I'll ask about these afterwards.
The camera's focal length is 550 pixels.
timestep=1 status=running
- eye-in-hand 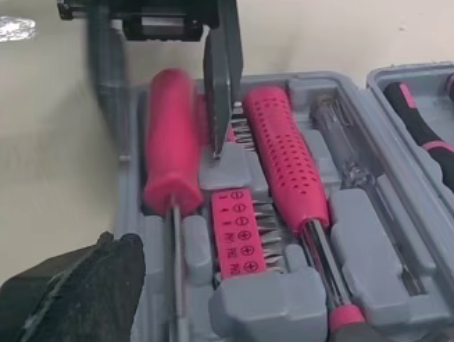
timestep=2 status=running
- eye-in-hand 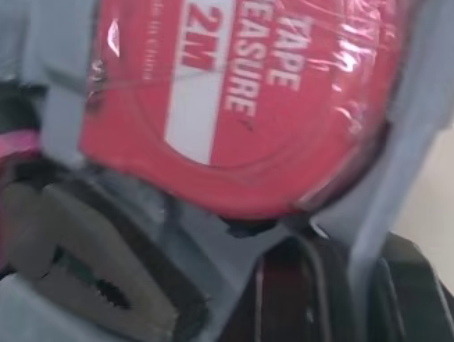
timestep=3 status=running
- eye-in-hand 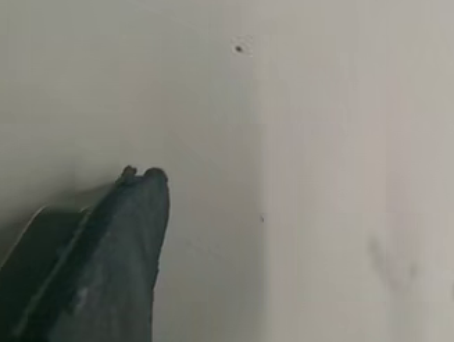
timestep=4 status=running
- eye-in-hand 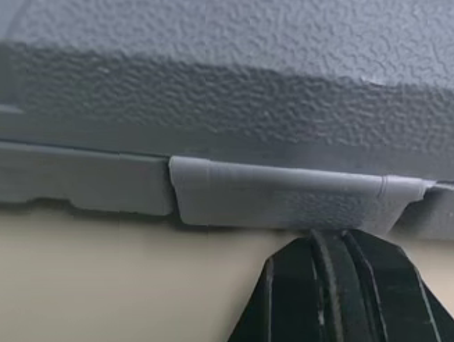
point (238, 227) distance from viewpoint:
10 centimeters
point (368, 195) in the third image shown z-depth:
16 centimeters
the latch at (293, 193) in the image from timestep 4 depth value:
8 centimeters
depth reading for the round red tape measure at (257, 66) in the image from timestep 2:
8 centimeters
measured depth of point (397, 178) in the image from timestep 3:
17 centimeters
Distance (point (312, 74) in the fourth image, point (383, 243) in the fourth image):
3 centimeters
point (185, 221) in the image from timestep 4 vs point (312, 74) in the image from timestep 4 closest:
point (312, 74) in the image from timestep 4
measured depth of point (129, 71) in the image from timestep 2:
9 centimeters
